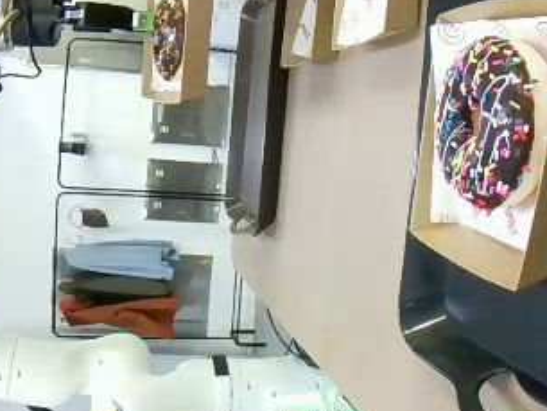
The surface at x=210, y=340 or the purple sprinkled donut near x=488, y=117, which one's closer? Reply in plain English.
Between the surface at x=210, y=340 and the purple sprinkled donut near x=488, y=117, the nearer to the camera turns out to be the purple sprinkled donut near x=488, y=117.
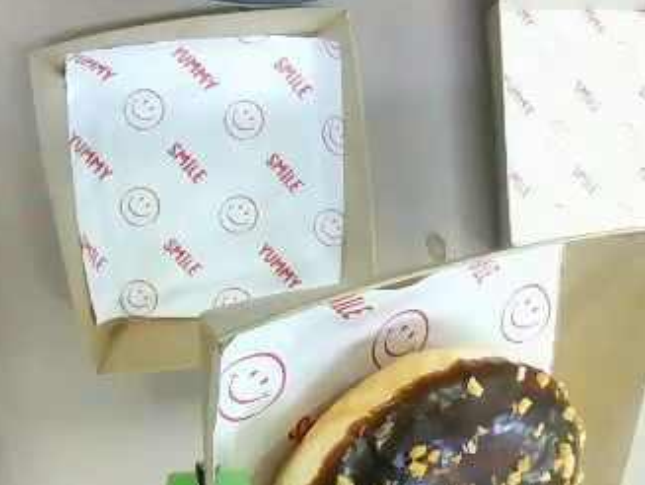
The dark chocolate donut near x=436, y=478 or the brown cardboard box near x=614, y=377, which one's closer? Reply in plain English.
Between the dark chocolate donut near x=436, y=478 and the brown cardboard box near x=614, y=377, the nearer to the camera turns out to be the dark chocolate donut.
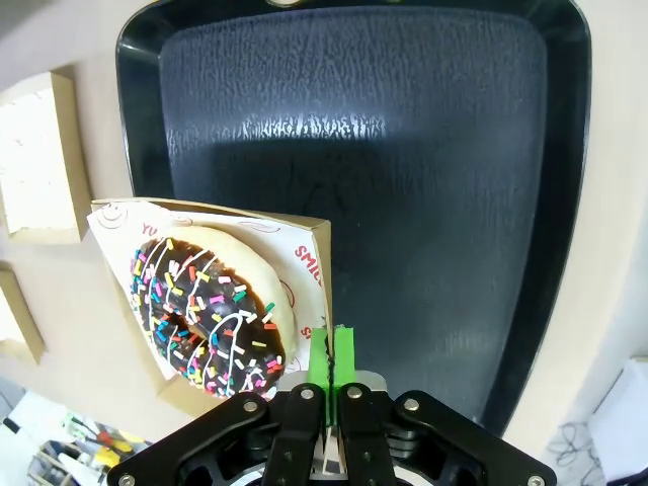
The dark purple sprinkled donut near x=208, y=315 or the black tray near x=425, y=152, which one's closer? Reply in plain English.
Between the dark purple sprinkled donut near x=208, y=315 and the black tray near x=425, y=152, the nearer to the camera turns out to be the dark purple sprinkled donut.
